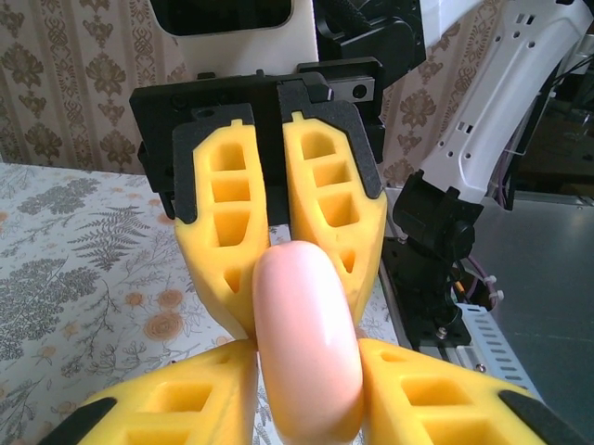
the spot at (451, 208) depth (from camera) ... 0.373 metres.
the spot at (341, 243) distance to camera ... 0.097 metres.
the spot at (162, 134) observed depth ... 0.135 metres.
